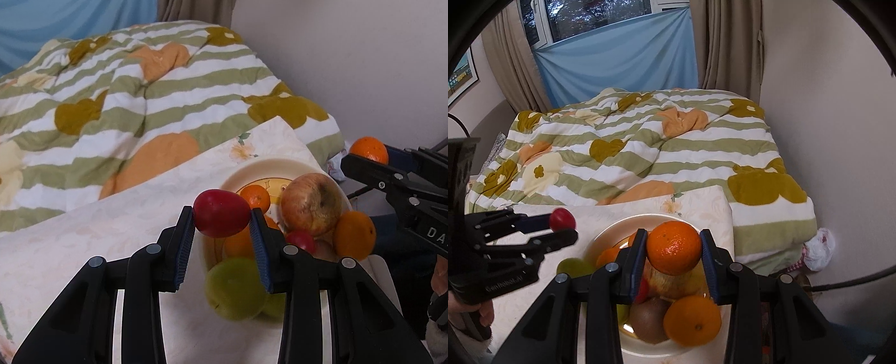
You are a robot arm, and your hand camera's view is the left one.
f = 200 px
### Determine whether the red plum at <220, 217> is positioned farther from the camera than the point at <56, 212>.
no

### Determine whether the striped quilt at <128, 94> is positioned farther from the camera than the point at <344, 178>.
no

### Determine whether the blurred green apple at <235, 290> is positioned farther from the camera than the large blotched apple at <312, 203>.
no

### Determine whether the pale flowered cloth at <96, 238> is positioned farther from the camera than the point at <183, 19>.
no

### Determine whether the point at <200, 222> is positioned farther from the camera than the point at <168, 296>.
no

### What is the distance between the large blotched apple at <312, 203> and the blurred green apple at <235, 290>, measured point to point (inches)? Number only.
4.3

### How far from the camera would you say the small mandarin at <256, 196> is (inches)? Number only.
8.0

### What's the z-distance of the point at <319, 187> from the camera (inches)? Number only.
7.2

